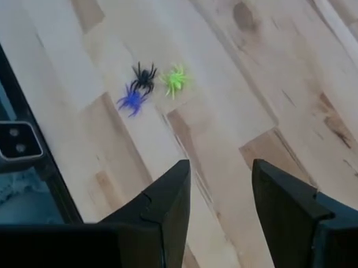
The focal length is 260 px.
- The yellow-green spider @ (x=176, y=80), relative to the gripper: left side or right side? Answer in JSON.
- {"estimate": "left"}
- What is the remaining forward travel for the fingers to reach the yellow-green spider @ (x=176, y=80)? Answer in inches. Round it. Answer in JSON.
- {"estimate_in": 6}
